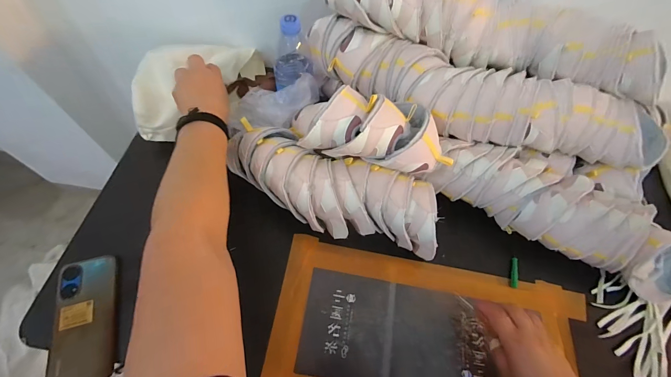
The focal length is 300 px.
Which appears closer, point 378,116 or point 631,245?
point 378,116

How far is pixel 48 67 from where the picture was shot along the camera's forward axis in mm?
733

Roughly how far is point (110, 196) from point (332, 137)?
41.1 centimetres

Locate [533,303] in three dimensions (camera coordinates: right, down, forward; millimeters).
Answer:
(307, 178, 469)

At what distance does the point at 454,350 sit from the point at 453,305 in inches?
2.44

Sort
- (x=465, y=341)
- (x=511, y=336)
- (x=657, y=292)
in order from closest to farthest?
(x=511, y=336) < (x=465, y=341) < (x=657, y=292)

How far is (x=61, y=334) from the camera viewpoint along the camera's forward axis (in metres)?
0.409

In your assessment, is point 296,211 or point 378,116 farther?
point 296,211

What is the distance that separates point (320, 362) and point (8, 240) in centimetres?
151.8

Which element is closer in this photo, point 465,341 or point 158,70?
point 465,341

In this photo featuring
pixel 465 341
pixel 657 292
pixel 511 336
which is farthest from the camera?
pixel 657 292

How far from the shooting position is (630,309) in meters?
0.478

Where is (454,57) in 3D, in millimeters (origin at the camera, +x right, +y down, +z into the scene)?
(195, -215, 496)

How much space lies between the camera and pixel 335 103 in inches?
15.81

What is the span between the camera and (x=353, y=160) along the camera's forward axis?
18.00 inches

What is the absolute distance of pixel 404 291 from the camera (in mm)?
464

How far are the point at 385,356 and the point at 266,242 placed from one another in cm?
29.8

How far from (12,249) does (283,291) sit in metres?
1.424

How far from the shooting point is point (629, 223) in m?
0.436

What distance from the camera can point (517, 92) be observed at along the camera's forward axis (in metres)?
0.441

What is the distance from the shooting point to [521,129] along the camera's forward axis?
0.456m

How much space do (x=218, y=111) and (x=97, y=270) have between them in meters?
0.295

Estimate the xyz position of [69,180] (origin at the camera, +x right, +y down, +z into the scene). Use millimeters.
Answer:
(-1120, -32, 1276)
